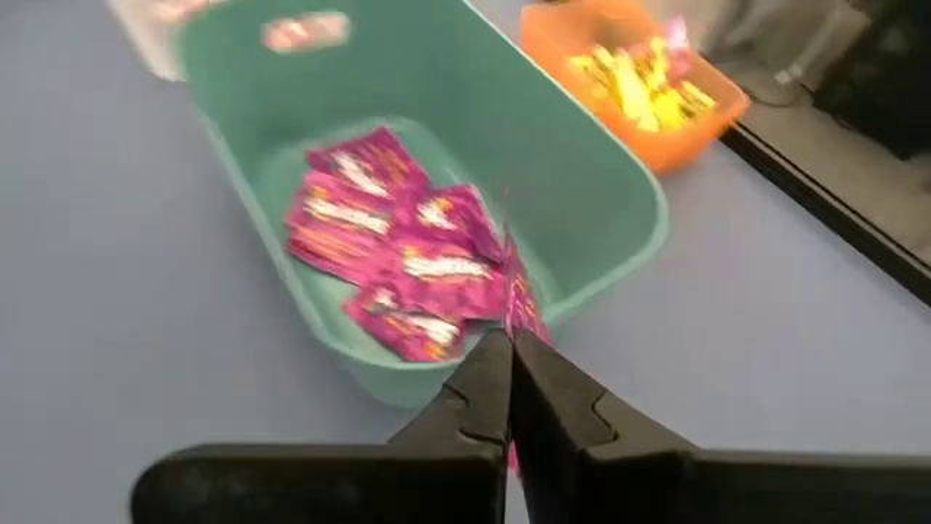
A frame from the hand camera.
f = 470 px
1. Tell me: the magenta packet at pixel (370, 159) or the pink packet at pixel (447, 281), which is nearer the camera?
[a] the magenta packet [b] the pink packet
[b]
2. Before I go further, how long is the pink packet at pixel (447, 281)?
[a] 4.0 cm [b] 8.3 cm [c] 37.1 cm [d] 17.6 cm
[b]
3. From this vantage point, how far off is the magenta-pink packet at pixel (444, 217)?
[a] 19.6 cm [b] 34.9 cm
[b]
